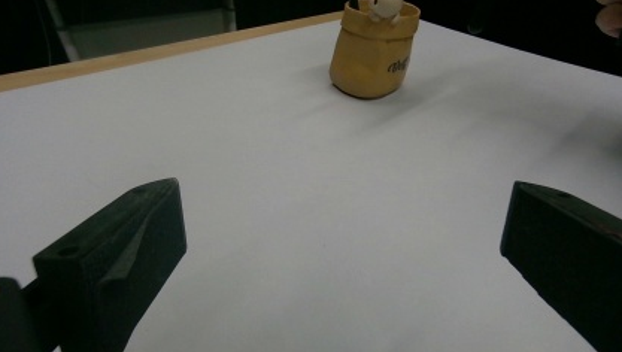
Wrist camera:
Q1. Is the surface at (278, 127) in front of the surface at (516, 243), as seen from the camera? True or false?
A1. false

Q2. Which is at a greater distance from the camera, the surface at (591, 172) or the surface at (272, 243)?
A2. surface at (591, 172)

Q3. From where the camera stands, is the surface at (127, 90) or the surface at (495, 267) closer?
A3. surface at (495, 267)

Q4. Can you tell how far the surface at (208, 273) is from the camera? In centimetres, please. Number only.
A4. 17.1

